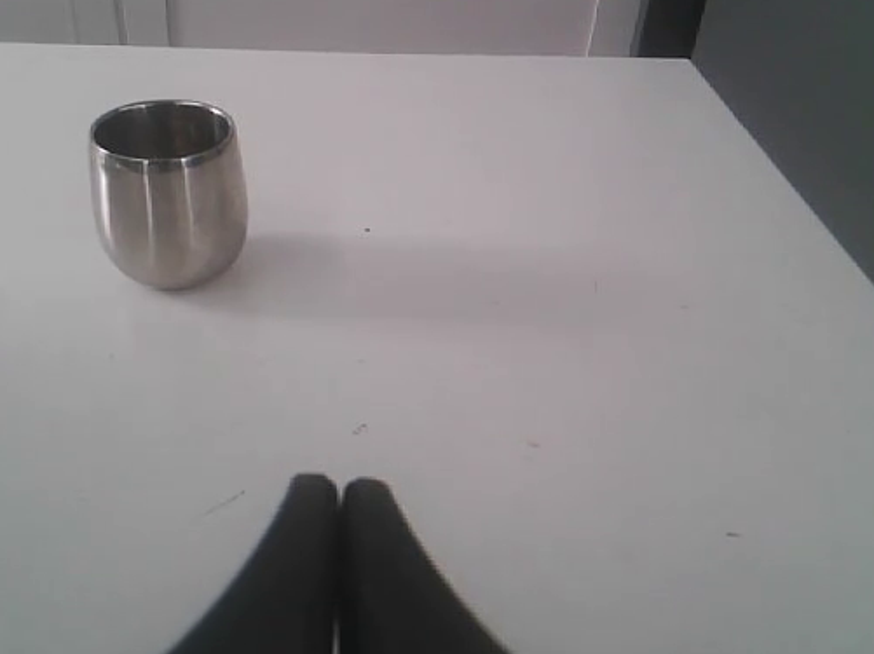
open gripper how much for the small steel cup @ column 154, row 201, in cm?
7.2
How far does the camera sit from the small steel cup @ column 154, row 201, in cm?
39.4
